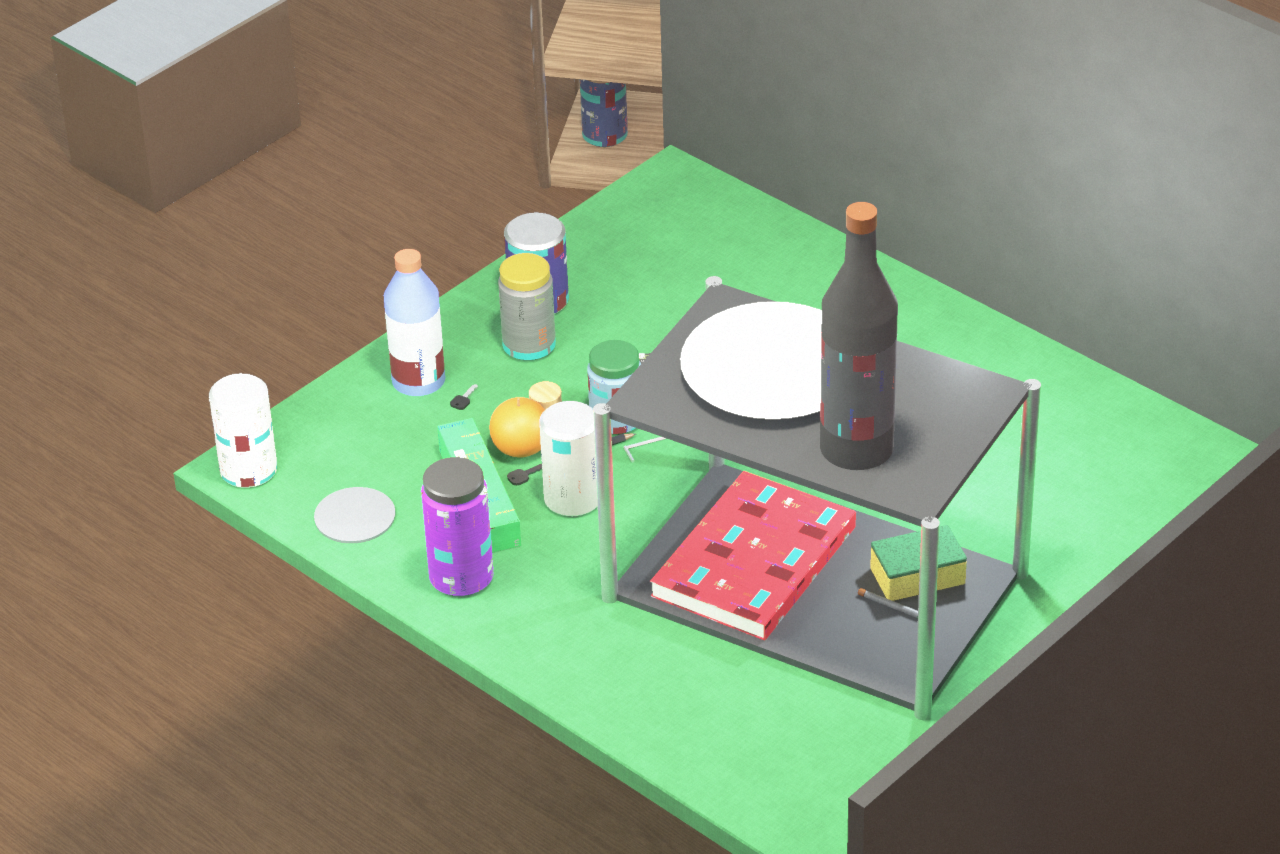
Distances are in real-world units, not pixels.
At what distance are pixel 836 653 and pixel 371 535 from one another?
555mm

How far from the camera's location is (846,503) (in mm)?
3760

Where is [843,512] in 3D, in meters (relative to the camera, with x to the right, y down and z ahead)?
(0.227, 0.095, 3.699)

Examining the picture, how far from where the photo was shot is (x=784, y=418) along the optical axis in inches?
136.04

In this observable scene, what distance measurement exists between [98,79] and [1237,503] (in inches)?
103.59

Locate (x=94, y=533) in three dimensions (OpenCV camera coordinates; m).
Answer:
(-0.828, 0.162, 5.035)

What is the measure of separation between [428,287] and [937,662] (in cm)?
76.2

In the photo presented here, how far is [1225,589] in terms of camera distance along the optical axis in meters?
3.605

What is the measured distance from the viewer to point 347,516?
3759mm

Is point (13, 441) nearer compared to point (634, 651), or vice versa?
point (634, 651)

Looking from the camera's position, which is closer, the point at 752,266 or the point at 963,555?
the point at 963,555

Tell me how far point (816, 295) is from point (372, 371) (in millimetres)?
551

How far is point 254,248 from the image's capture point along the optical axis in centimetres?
557.1

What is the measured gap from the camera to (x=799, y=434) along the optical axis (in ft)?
11.271

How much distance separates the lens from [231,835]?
4554 mm

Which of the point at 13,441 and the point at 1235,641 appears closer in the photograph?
the point at 1235,641

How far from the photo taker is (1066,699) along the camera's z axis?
11.197 ft
